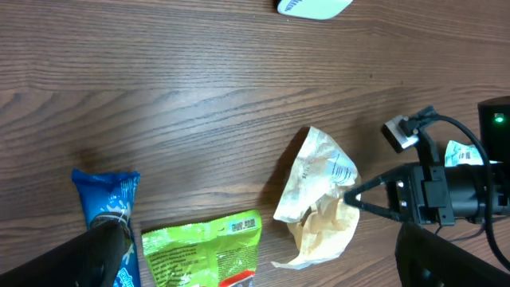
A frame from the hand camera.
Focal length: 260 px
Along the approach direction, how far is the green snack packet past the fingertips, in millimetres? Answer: In the pointing direction, the distance still to close between the jaws and the green snack packet is 143mm.
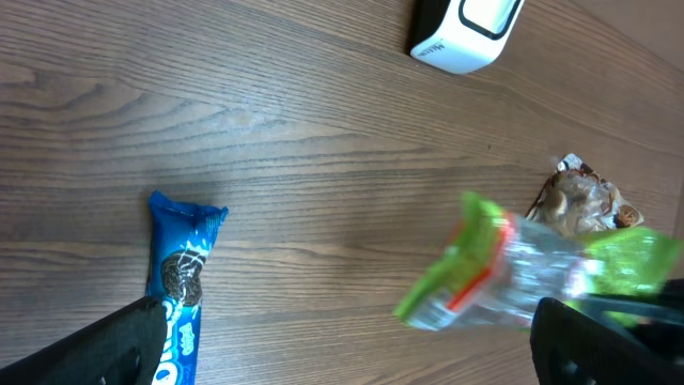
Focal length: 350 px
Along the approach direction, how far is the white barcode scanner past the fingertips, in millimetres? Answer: In the pointing direction, the distance still to close between the jaws and the white barcode scanner is 307mm.
